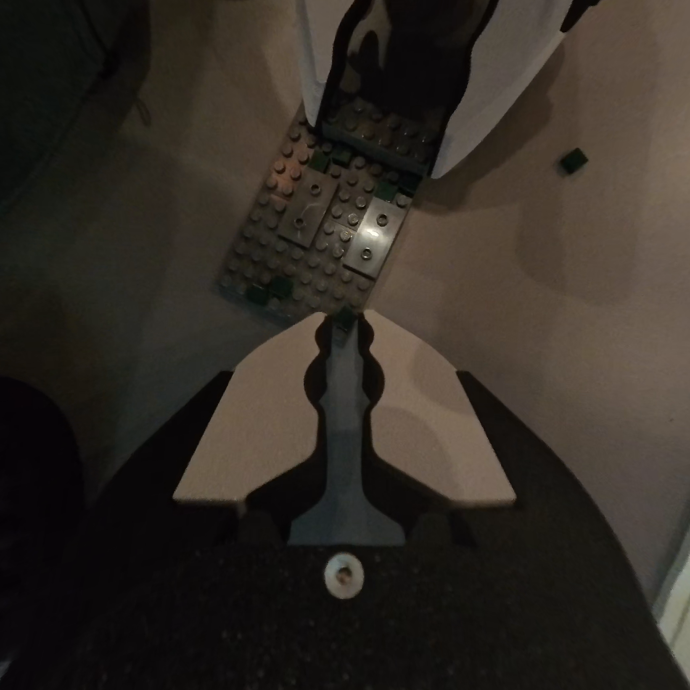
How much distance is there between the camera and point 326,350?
0.392ft

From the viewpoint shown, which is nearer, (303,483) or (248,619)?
(248,619)

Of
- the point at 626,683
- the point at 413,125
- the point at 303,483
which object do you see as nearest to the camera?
the point at 626,683

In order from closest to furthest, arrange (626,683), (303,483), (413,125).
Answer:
(626,683) < (303,483) < (413,125)

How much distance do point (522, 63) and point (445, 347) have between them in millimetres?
104

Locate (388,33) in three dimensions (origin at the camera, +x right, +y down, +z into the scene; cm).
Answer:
(2.0, -14.4, 15.3)

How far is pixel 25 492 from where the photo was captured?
13.8 centimetres

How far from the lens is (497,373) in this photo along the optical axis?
153 mm

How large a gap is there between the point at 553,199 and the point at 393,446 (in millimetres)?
145

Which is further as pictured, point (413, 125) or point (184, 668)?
point (413, 125)

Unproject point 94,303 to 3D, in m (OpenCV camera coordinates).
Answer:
(-0.116, -0.019, 0.156)

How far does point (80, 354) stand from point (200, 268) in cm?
6.8

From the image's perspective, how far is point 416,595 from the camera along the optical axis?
0.048 meters

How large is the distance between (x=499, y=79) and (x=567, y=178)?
6.6cm

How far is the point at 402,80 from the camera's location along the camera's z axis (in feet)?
0.503

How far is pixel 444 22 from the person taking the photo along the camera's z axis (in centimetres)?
15.3

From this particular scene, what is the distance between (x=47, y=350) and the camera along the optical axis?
0.156 meters

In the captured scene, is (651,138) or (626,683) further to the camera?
(651,138)

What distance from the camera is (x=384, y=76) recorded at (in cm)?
15.4

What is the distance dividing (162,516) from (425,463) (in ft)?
0.165

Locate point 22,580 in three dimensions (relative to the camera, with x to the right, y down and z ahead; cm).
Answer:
(-13.0, 9.5, 13.8)

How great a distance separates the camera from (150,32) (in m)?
0.155

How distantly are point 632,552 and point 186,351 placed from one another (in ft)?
0.720
